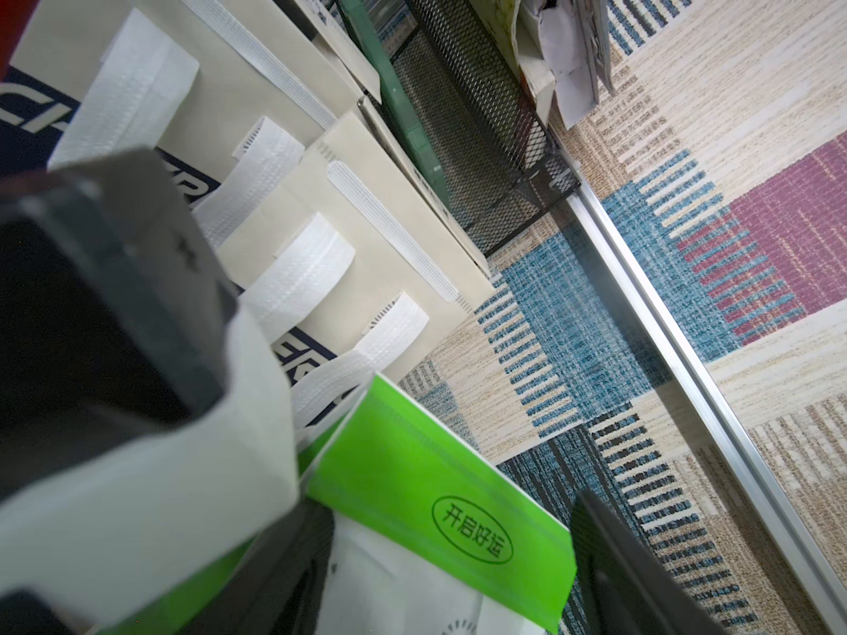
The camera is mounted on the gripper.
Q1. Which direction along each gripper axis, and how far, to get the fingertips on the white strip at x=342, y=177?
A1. 5.1 cm left, 6.7 cm up, 11.0 cm forward

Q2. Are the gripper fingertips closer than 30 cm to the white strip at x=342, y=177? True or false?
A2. true

